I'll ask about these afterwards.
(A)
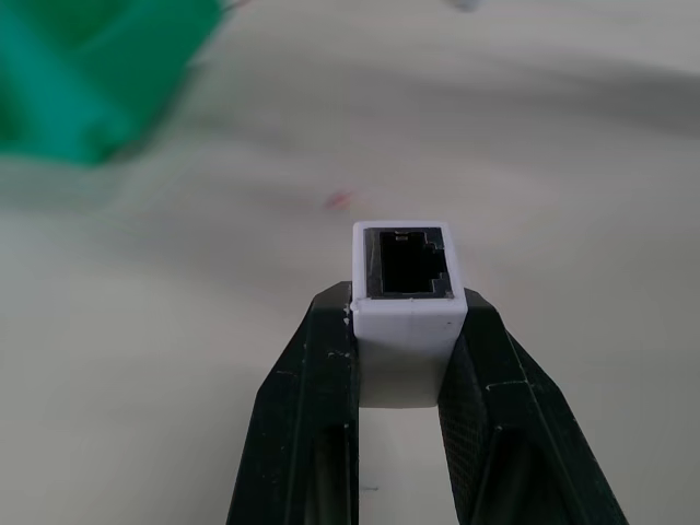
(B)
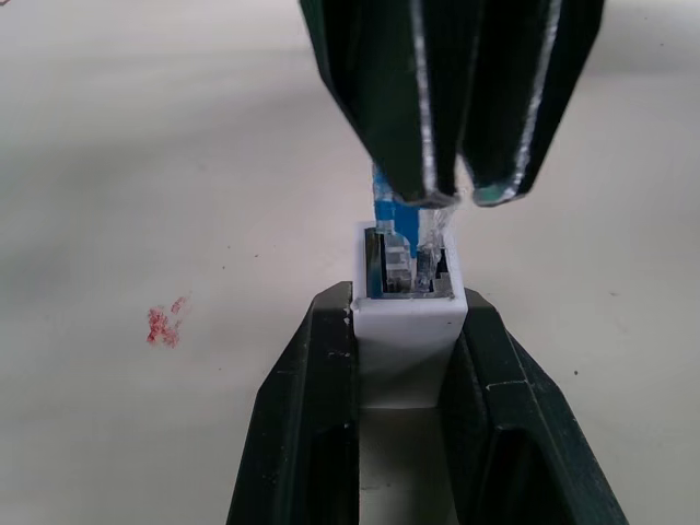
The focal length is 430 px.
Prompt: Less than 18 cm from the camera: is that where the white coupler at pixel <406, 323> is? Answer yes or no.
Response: Yes.

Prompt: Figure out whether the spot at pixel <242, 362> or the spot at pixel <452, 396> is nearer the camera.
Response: The spot at pixel <452, 396> is the nearer one.

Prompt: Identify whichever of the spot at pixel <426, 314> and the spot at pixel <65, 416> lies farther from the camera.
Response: The spot at pixel <65, 416> is farther.

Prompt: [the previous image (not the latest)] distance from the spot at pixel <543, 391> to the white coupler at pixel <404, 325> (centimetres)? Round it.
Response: Around 2 cm, point to point.

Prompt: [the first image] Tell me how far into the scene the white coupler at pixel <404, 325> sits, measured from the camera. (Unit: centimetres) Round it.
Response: Approximately 7 cm.

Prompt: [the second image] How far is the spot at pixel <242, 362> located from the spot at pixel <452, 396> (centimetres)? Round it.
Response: I'd say 5 cm.

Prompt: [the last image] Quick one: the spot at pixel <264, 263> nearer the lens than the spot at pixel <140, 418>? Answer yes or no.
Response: No.

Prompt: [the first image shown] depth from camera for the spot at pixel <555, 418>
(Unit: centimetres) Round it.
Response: Roughly 6 cm from the viewpoint.

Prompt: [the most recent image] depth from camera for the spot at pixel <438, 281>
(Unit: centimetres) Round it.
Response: The camera is 8 cm from the spot at pixel <438, 281>.

